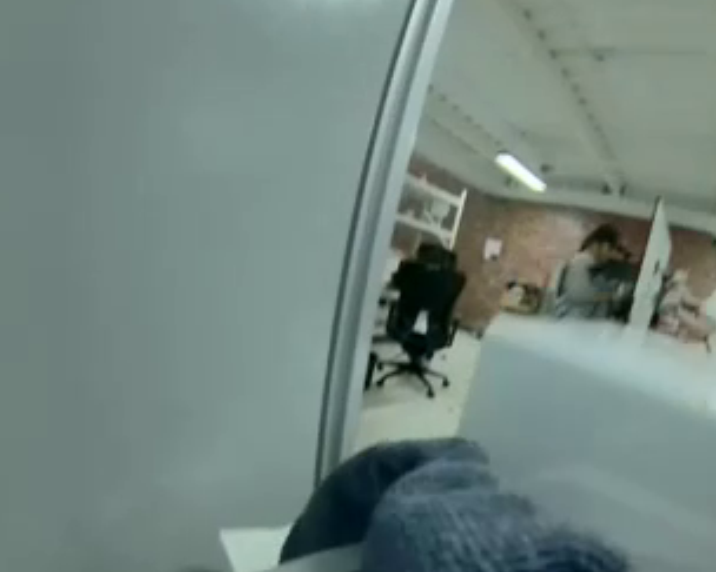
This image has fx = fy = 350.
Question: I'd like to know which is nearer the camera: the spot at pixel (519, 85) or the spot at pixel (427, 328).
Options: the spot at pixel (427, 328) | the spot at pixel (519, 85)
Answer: the spot at pixel (427, 328)

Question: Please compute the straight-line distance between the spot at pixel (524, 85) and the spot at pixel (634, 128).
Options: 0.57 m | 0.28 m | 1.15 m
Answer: 1.15 m

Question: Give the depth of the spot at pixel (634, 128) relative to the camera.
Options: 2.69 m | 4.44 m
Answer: 2.69 m

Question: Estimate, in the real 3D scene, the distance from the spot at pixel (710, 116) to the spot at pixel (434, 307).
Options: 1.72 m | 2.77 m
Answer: 2.77 m

